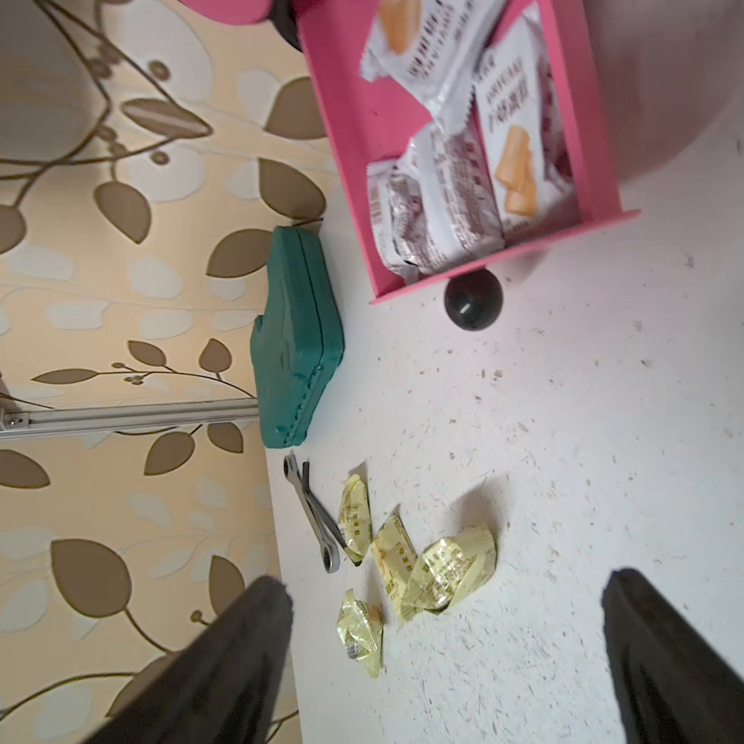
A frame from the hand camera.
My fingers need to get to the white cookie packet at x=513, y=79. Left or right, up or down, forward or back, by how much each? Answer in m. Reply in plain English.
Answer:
Estimate: 0.027 m to the right, 0.107 m up and 0.117 m forward.
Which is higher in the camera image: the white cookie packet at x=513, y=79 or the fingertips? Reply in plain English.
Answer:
In the camera image, the white cookie packet at x=513, y=79 appears higher than the fingertips.
